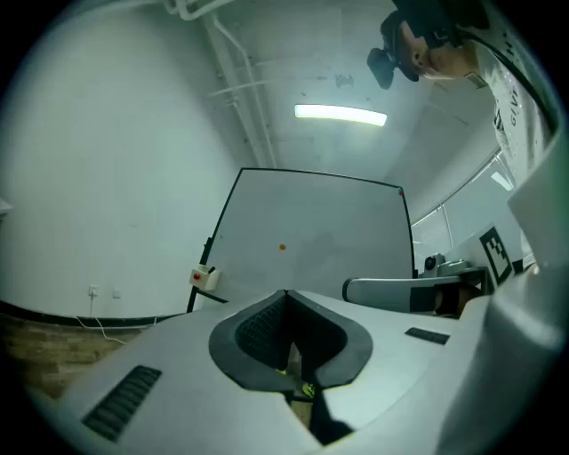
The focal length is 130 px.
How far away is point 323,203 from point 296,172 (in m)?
0.320

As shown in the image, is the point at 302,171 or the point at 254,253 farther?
the point at 302,171

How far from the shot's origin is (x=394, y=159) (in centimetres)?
260.0

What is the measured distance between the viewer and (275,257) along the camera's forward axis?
2.467ft

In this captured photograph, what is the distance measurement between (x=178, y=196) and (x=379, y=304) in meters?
2.135

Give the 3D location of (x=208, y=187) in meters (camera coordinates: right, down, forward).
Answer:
(-1.274, -0.661, 2.049)

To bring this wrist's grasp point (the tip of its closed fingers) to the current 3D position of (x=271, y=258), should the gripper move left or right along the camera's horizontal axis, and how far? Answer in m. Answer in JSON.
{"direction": "left", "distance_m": 0.078}

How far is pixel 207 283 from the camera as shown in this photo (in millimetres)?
622

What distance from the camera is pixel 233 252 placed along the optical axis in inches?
30.63

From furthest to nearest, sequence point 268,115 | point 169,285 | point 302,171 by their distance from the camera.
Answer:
1. point 268,115
2. point 169,285
3. point 302,171

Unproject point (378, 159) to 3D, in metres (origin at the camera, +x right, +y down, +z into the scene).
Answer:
(2.366, -1.674, 2.757)

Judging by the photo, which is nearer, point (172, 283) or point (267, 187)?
point (267, 187)

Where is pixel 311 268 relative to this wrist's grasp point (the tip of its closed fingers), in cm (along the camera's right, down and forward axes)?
(14.4, 18.3, 60.1)

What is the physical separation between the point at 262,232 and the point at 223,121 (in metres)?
2.490

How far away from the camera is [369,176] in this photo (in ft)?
10.804

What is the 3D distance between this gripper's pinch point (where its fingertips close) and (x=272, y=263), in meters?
0.653

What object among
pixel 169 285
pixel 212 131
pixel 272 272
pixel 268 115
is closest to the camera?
pixel 272 272

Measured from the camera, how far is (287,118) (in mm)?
2370

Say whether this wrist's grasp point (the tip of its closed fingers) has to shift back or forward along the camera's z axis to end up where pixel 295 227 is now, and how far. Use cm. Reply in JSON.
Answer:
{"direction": "forward", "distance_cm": 70.0}

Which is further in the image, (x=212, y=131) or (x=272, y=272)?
(x=212, y=131)

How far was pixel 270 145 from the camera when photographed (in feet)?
8.909

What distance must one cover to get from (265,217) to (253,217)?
0.252 ft

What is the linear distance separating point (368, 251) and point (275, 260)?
1.824 ft

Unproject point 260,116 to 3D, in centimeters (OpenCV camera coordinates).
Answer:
(-43.6, -208.2, 211.9)

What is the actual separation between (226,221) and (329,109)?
1.932 metres

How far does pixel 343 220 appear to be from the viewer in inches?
31.45

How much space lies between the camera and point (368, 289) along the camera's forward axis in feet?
0.333
